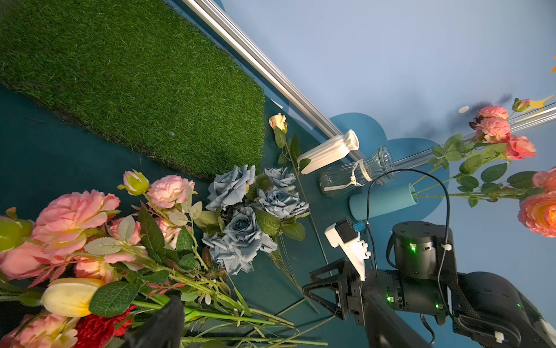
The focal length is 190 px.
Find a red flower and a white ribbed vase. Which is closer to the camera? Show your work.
Red flower: at (95, 328), depth ~ 19.4 cm
White ribbed vase: at (334, 149), depth ~ 51.1 cm
Depths: 19.4 < 51.1
Answer: red flower
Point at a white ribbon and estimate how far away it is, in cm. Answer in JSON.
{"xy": [360, 162], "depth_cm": 57.0}
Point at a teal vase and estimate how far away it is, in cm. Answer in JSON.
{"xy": [391, 197], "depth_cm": 66.6}
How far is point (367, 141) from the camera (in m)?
0.766
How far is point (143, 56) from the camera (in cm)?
34.3
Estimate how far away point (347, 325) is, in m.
0.568
